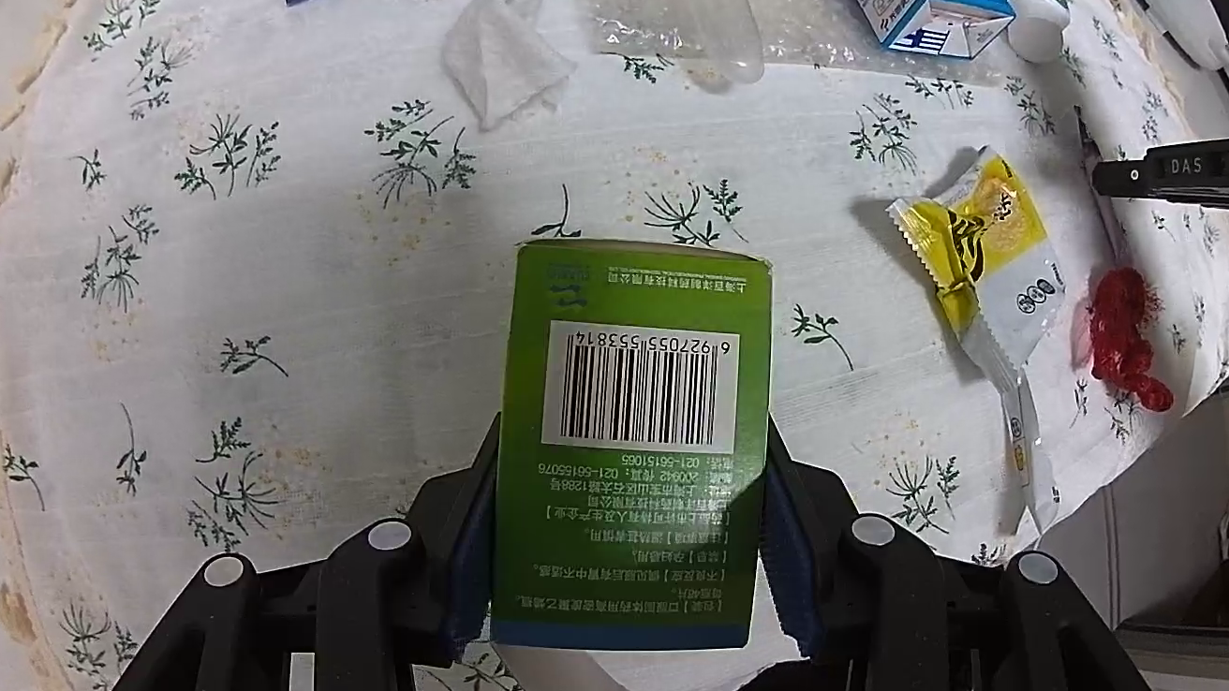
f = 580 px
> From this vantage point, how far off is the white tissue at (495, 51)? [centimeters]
about 17.0 cm
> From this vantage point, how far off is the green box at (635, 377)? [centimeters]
about 9.8 cm
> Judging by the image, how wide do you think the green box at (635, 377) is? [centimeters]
about 4.6 cm
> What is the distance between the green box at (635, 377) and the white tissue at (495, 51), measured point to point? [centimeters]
about 12.4 cm
